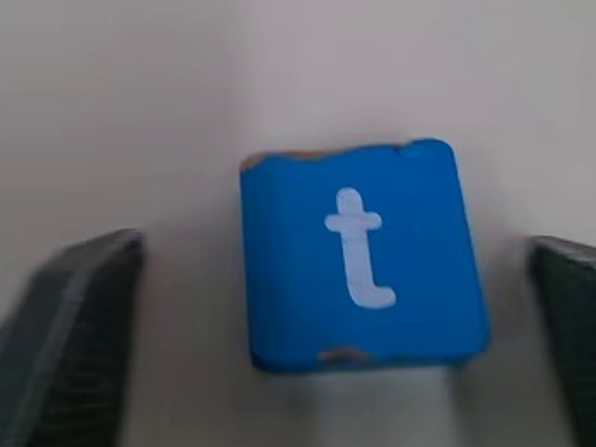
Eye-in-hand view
> which one is more distant pixel (220, 44) or pixel (295, 326)
Pixel (220, 44).
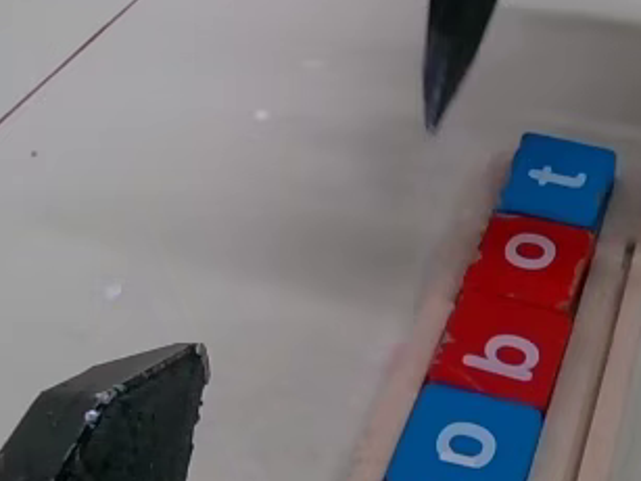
> which one is more distant pixel (90, 80) or pixel (307, 444)
Pixel (90, 80).
